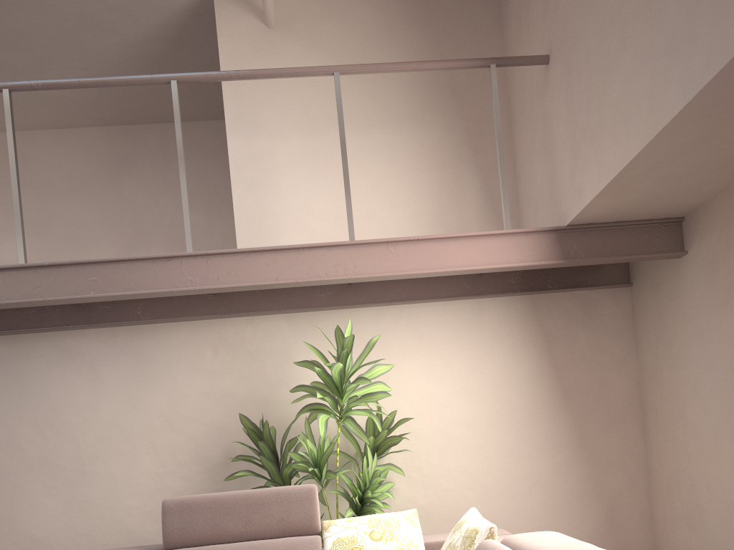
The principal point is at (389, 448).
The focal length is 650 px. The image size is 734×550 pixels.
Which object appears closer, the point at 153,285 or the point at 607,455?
the point at 153,285

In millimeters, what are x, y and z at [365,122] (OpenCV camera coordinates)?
(-160, -2190, 4366)

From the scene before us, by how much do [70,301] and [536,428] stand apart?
2892mm

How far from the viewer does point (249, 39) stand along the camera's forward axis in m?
4.31

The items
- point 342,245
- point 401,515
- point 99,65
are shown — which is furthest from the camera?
point 99,65

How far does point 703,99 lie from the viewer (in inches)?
91.6

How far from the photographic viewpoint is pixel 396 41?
438 cm

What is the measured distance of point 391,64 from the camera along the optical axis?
3.56m

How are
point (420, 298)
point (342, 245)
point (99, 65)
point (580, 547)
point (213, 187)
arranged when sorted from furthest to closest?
point (213, 187)
point (99, 65)
point (420, 298)
point (342, 245)
point (580, 547)

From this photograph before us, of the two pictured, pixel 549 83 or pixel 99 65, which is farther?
pixel 99 65

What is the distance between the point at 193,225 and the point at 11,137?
8.49 ft

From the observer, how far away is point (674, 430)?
3990 millimetres

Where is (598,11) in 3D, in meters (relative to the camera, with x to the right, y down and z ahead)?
(0.96, -2.00, 2.97)

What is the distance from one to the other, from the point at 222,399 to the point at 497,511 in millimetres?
1944

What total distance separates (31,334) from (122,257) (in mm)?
1127

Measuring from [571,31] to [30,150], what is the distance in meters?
4.93

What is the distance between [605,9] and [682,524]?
280cm

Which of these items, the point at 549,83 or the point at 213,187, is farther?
the point at 213,187

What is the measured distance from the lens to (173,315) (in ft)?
13.6

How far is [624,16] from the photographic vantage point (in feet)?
9.00

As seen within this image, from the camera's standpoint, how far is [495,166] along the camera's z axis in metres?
4.43

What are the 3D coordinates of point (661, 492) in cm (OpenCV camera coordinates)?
(177, 29, 423)
